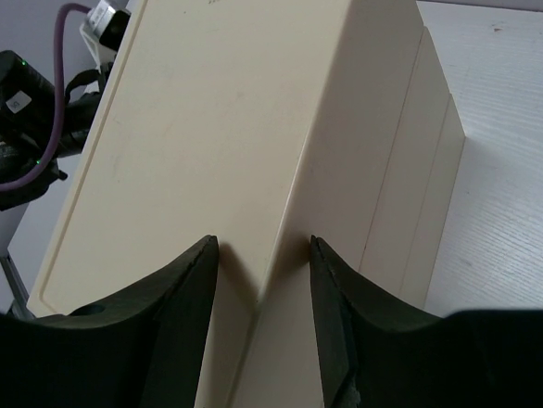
1. Hey, which is nearer the camera, the point at (267, 390) or the point at (76, 116)?
point at (267, 390)
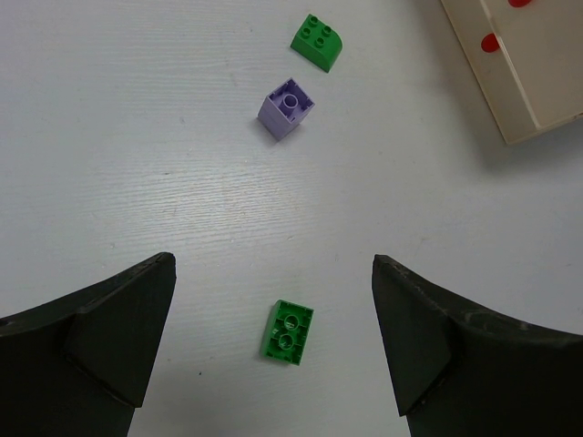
2. Hey, which is nearer the camera, the point at (33, 45) or the point at (579, 190)?
point at (33, 45)
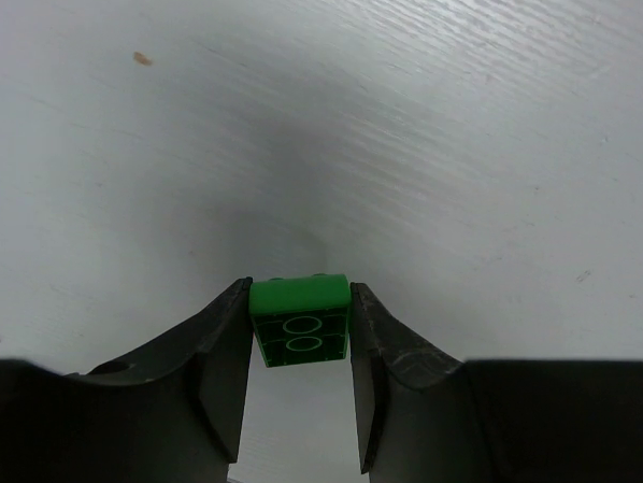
3. Hey, which is nearer the camera, the point at (262, 6) or the point at (416, 229)?
point at (262, 6)
